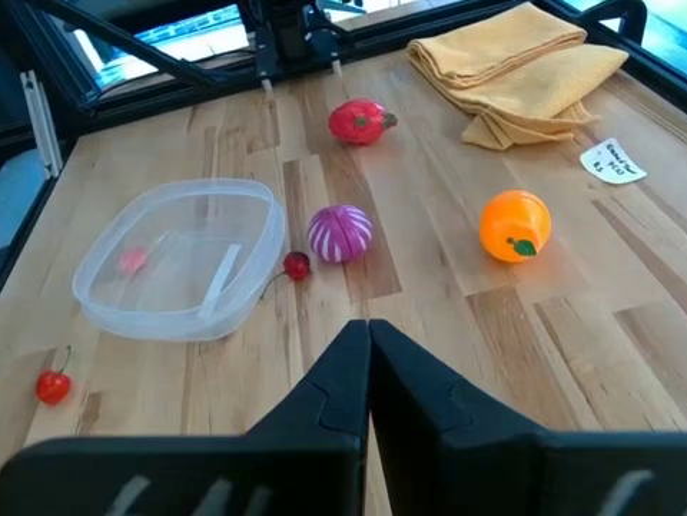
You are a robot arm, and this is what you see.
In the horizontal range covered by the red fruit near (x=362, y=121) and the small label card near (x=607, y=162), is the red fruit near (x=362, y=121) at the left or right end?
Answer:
left
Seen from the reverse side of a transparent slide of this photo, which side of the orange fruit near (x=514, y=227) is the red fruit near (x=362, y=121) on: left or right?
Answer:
right
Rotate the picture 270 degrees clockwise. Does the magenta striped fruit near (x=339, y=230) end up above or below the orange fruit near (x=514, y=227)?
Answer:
below
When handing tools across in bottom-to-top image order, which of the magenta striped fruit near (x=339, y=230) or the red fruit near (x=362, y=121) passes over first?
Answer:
the magenta striped fruit
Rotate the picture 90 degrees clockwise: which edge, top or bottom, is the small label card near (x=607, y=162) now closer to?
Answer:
bottom
